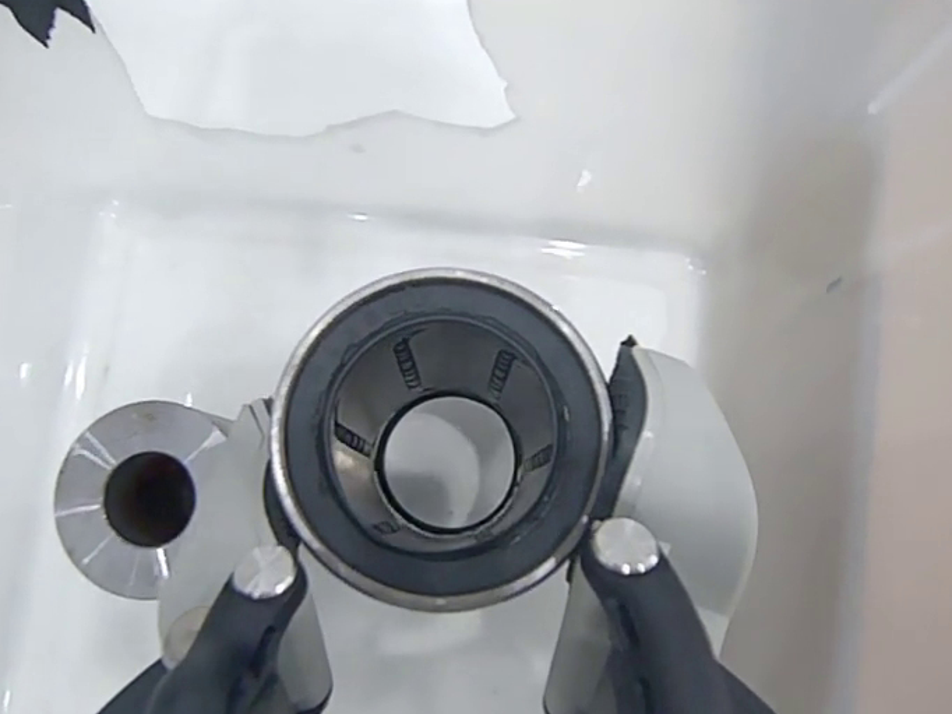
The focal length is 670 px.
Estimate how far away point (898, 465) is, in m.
0.100
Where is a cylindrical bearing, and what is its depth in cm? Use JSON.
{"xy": [439, 446], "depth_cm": 17.0}
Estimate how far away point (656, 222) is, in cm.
17.2
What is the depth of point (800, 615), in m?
0.123
